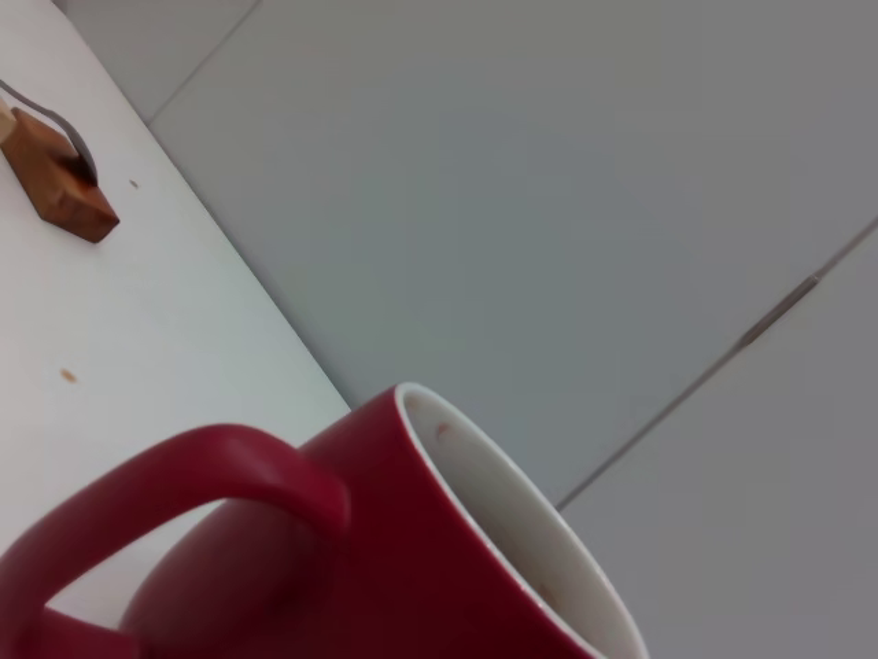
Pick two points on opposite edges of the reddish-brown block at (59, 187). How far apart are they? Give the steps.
Real size ~ 6.1 cm
Opposite edges: (12, 112), (94, 242)
Size in the image = sqrt((94 - 12)**2 + (242 - 112)**2) = 154 px
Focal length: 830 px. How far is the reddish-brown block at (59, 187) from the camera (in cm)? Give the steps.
Depth = focal length * real size / size in the image = 830 * 6.1 / 154 = 32.9 cm
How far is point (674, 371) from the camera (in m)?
0.41
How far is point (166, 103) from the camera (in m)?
0.60
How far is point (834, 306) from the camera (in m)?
0.38
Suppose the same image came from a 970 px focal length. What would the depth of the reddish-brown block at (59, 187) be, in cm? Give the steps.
Depth = focal length * real size / size in the image = 970 * 6.1 / 154 = 38.4 cm
